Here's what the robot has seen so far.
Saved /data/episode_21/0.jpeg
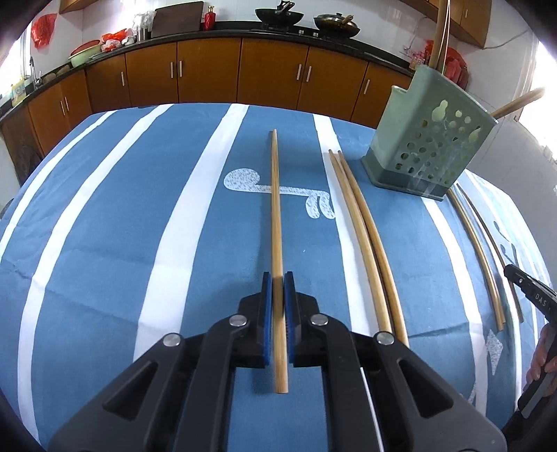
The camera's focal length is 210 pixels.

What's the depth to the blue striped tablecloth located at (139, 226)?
about 14.3 centimetres
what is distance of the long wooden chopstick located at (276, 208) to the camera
about 16.7 centimetres
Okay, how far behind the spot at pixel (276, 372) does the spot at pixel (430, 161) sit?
about 9.2 centimetres
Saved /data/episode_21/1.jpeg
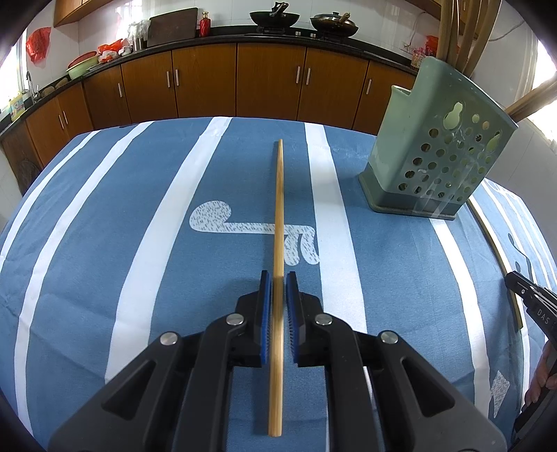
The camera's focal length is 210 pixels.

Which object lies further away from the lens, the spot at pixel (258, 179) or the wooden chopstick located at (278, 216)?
the spot at pixel (258, 179)
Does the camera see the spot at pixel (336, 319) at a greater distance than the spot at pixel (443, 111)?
no
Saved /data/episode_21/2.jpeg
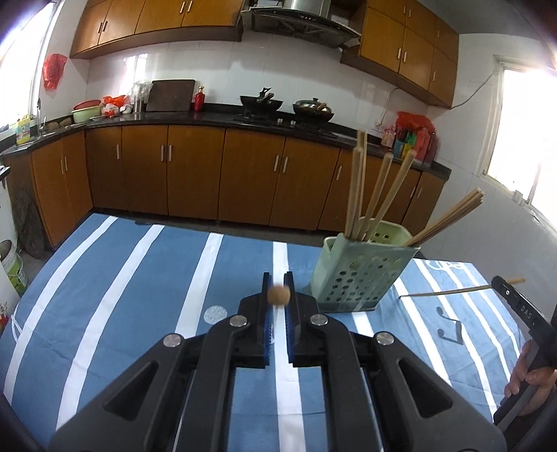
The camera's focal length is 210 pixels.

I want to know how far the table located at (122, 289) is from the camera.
about 26.0 centimetres
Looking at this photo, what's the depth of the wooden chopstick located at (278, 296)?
about 11.9 centimetres
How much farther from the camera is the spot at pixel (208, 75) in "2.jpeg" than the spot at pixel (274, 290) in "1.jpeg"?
130.4 centimetres
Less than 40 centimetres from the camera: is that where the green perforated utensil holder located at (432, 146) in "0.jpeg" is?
yes
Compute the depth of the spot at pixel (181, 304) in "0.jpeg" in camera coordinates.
about 11.5 centimetres
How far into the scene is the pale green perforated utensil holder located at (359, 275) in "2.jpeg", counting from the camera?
about 27.6 centimetres
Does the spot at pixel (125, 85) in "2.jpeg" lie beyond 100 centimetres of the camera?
yes
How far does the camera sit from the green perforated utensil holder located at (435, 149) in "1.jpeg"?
about 12.8 centimetres
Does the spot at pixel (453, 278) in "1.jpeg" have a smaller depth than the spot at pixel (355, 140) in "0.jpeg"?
yes
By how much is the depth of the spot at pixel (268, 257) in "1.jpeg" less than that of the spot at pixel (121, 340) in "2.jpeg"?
4.9 centimetres
